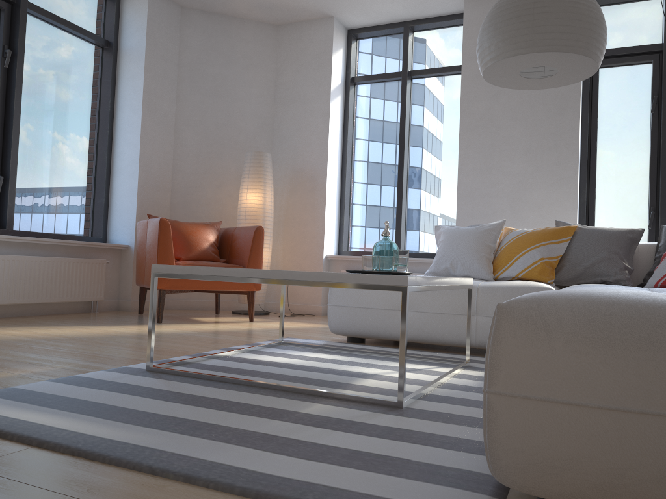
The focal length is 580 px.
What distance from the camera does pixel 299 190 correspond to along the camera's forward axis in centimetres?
585

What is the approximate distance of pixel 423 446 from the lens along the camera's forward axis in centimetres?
148

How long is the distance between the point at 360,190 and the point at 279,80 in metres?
1.43

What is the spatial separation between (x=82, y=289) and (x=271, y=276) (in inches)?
127

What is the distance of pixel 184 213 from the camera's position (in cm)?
569

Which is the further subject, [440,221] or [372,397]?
[440,221]

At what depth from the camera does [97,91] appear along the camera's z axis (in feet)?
17.7

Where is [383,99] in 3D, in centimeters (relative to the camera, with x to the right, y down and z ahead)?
(53, -156, 602)

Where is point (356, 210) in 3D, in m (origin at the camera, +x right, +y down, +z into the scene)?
(0.24, -0.41, 6.08)

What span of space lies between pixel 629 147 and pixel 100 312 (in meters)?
4.83

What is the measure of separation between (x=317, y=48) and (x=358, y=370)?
4188 millimetres

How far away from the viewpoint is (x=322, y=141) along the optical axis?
5.77 m

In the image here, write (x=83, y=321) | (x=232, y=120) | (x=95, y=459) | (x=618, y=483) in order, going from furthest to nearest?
(x=232, y=120), (x=83, y=321), (x=95, y=459), (x=618, y=483)

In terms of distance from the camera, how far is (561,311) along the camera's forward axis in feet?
3.54

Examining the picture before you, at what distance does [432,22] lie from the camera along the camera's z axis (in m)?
5.70

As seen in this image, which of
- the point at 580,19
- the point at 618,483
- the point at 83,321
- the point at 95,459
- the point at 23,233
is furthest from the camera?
the point at 23,233

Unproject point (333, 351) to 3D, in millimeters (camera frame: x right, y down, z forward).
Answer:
(2, 555, 3144)

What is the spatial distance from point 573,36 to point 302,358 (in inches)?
76.0

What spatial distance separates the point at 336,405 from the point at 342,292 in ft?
5.65

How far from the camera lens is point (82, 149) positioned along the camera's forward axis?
5.24 meters

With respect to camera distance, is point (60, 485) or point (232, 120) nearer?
point (60, 485)

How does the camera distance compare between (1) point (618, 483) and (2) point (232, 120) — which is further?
(2) point (232, 120)

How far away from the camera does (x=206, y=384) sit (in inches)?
83.8
